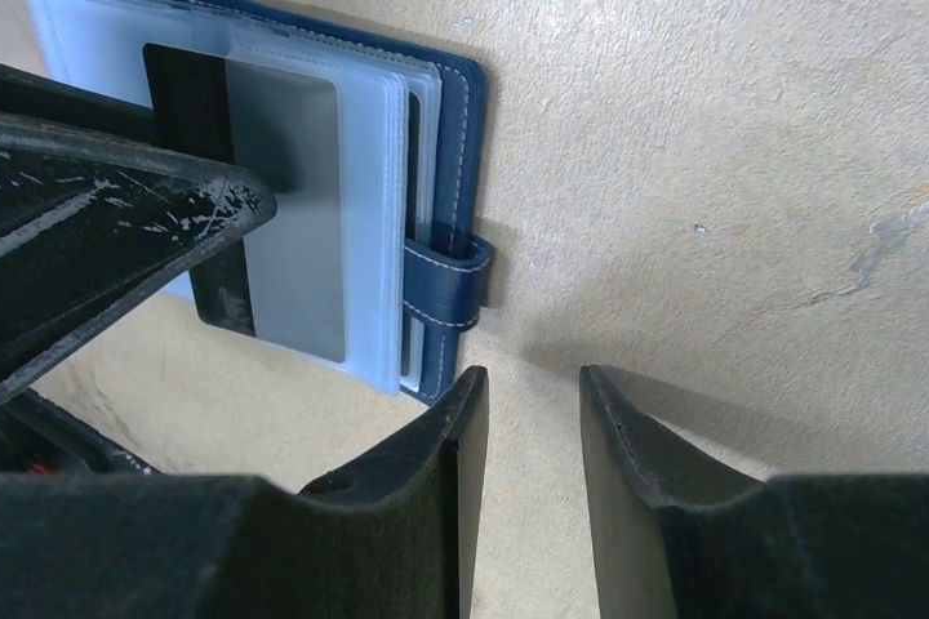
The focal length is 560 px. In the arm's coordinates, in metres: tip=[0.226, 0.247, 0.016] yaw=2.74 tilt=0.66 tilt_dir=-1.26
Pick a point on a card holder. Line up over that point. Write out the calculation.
Card holder: pixel (447, 121)
Going straight down, the gripper lands at: (547, 362)
Offset right in the picture ~ -0.024 m
Offset up in the picture ~ 0.064 m
Picture right, in the arm's axes = (cos(yaw), sin(yaw)) = (cos(2.74), sin(2.74)) = (-0.920, 0.391)
Picture up, in the arm's axes = (-sin(yaw), cos(yaw)) = (-0.391, -0.920)
Move = offset right * picture right + offset up * picture up = -0.024 * (-0.920, 0.391) + 0.064 * (-0.391, -0.920) = (-0.003, -0.068) m
Goal = tip + move = (0.226, 0.247) + (-0.003, -0.068) = (0.223, 0.179) m
Length of the move = sqrt((-0.003)**2 + (-0.068)**2) = 0.068 m
Lined up before the move (within 0.02 m)? 0.068 >= 0.02, so no
